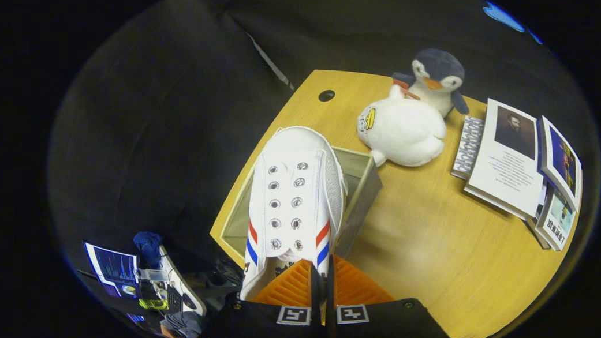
### The white shoe at (294,198) is how far from the plush penguin at (410,117)? Reply in plain English.
Estimated: 11.5 inches.

### Pixel (424,224) is how far from the wooden table at (439,244)? Reply in plain English.
Estimated: 2.4 inches.

### The storage box at (361,189) is how far from pixel (476,176)? Reply in plain English.
Estimated: 8.7 inches.

### Pixel (428,166) is how far from pixel (422,206)? Reply in plain English.
Estimated: 4.2 inches.

### Pixel (424,98) is how far from pixel (385,191)? Reply in plain English.
Estimated: 9.9 inches.

### Check whether the distance from the camera to pixel (385,191) exceeds 9.9 inches.
Yep

### nearer the camera? the white shoe at (294,198) or the wooden table at (439,244)
Reply in plain English.
The white shoe, I think.

### Depth of pixel (424,224) minus depth of pixel (476,176)? Reply in plain English.
Roughly 3.5 inches farther from the camera.

